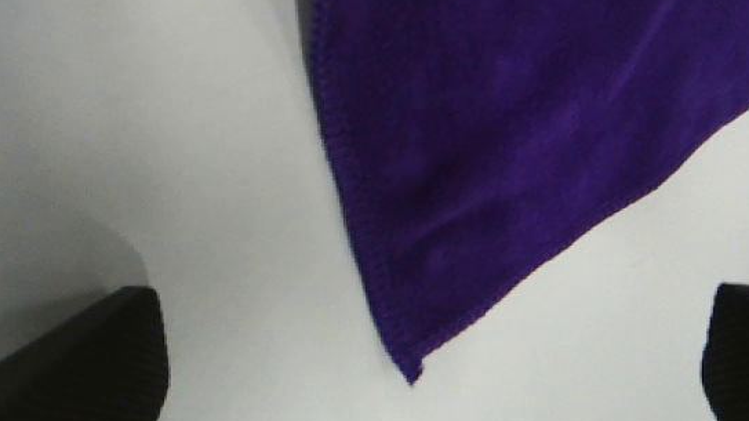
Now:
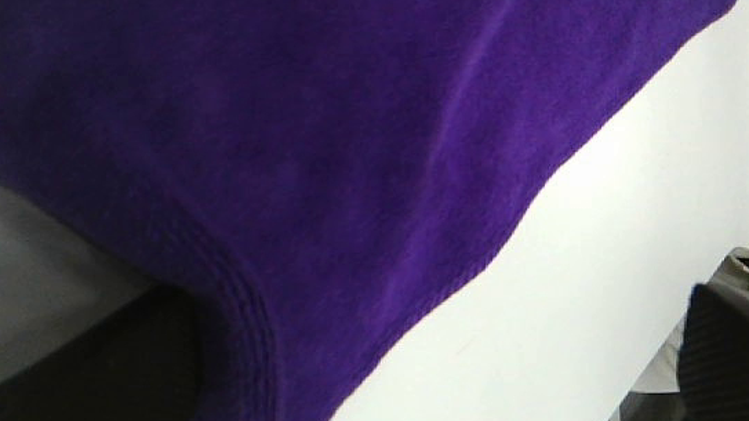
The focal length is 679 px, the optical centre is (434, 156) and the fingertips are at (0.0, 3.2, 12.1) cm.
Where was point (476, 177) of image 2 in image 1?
[656, 111]
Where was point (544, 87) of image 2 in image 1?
[716, 49]
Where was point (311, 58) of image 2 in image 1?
out of view
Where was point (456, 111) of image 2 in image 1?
[644, 50]
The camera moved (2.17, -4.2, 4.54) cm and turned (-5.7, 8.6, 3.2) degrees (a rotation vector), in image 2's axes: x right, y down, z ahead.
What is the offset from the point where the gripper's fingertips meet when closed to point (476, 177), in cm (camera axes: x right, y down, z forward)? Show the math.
In image 1: (656, 111)
Lens distortion: small
With the camera's turn undone = (656, 111) rotated by (5.7, -8.6, -3.2) degrees = (545, 36)
Parallax in y = 36 - 177 = -141 px
Pixels from centre = 36 - 156 = -120 px
Depth = (focal length * move down - pixels from centre * move ahead) / parallax = (679 * (-4.2) - (-120) * 4.54) / (-141) = (-2851.8 - (-544.8)) / (-141) = -2307 / (-141) = 16.4 cm
Right of the camera = (x - centre x) * depth / focal length = (476 - 434) * 16.4 / 679 = 1.0 cm
Down from the camera = (y - centre y) * depth / focal length = (177 - 156) * 16.4 / 679 = 0.5 cm
From the fingertips = (right, down, depth) - fingertips = (1.0, 0.5, 16.4) - (0.0, 3.2, 12.1) = (1.0, -2.7, 4.3) cm
Would closing now pinch that exact spot? no
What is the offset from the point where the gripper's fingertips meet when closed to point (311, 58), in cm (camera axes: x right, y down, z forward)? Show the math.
In image 1: out of view, so can't triangulate
Depth by eye ~ 12.2 cm
Right of the camera = (x - centre x) * depth / focal length = (311 - 434) * 12.2 / 679 = -2.2 cm
Down from the camera = (y - centre y) * depth / focal length = (58 - 156) * 12.2 / 679 = -1.8 cm
From the fingertips = (right, down, depth) - fingertips = (-2.2, -1.8, 12.2) - (0.0, 3.2, 12.1) = (-2.2, -5.0, 0.1) cm
Would closing now pinch that exact spot? no
